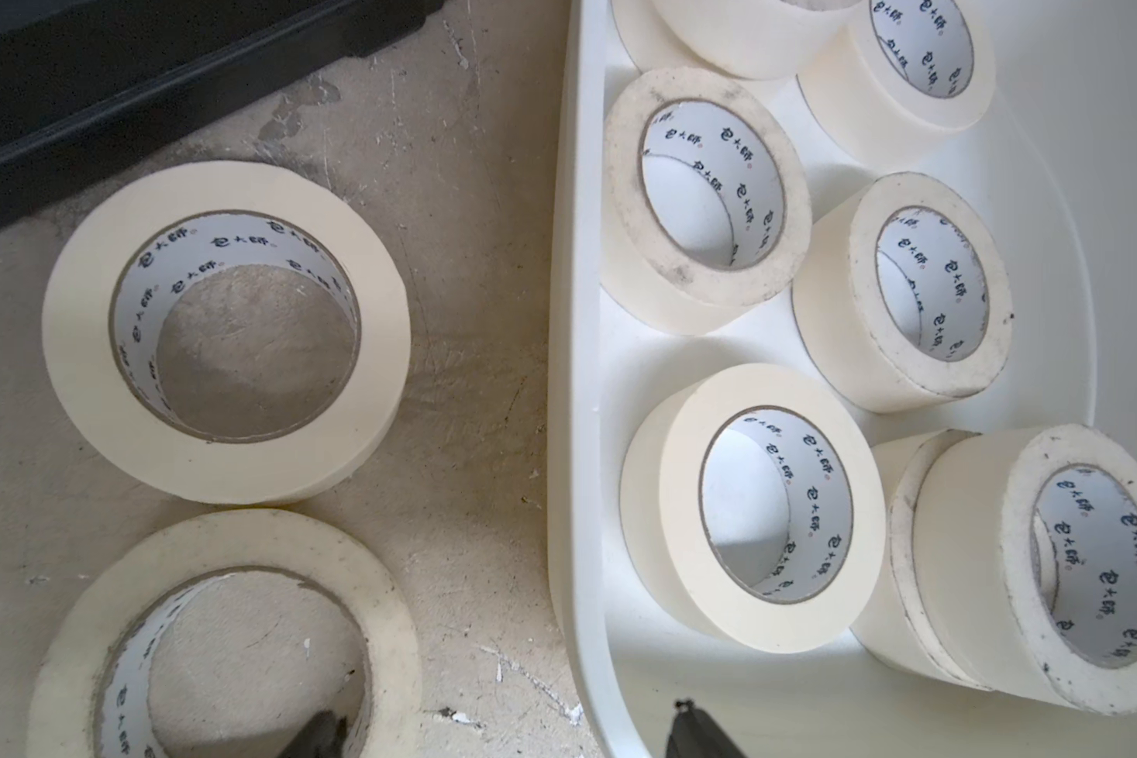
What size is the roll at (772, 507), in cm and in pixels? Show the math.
True span ~ 12.1 cm
Edge pixels: (623, 529), (880, 492)
Span in the image = sqrt((880 - 623)**2 + (529 - 492)**2) = 260 px
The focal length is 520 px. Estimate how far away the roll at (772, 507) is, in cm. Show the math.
Distance = focal length * true span / span in the image = 520 * 12.1 / 260 = 24.2 cm
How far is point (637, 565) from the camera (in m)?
0.233
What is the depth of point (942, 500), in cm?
23.5
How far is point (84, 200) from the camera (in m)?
0.208
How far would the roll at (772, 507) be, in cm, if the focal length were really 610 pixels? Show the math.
Distance = focal length * true span / span in the image = 610 * 12.1 / 260 = 28.4 cm
